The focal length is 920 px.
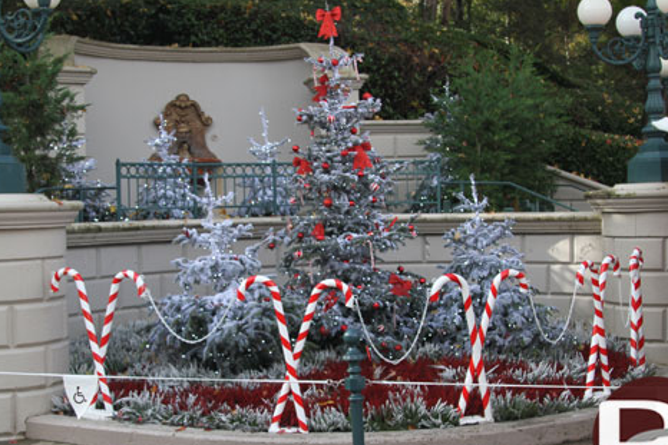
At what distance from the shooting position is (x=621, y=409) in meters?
7.85

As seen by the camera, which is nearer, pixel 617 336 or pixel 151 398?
pixel 151 398

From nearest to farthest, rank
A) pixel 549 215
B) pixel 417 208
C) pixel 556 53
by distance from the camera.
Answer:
pixel 549 215 → pixel 417 208 → pixel 556 53

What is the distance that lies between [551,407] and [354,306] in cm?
191

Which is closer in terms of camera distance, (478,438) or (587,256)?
(478,438)

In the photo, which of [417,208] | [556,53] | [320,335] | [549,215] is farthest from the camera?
[556,53]

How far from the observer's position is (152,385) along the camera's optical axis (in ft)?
27.2

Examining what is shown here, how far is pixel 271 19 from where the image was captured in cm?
1892

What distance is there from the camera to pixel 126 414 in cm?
776

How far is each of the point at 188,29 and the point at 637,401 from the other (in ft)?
43.0

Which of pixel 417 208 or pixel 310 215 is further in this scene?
pixel 417 208

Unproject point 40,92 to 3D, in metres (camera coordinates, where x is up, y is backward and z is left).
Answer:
(1.77, -12.38, 3.98)

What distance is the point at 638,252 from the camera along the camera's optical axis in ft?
31.0

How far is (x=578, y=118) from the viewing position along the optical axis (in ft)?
68.0

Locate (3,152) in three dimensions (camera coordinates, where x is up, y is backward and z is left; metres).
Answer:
(0.63, -8.21, 2.98)

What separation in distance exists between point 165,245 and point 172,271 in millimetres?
373

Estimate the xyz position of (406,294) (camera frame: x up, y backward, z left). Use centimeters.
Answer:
(-76, -983, -77)

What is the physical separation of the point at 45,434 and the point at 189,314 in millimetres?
1873

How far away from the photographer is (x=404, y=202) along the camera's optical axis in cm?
1247

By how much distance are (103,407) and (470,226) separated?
4.49 m

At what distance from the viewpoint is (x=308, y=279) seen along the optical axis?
10016 mm

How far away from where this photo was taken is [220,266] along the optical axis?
30.9 ft

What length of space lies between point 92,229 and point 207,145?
7.00 metres
